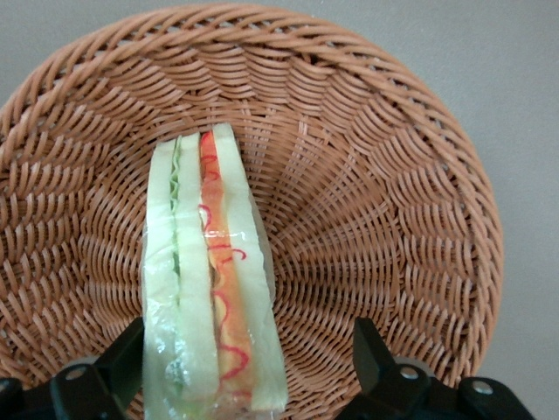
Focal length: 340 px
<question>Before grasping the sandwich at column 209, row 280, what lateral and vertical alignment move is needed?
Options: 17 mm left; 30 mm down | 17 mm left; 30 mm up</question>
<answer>17 mm left; 30 mm up</answer>
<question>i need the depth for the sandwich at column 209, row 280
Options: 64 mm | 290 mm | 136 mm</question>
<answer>136 mm</answer>
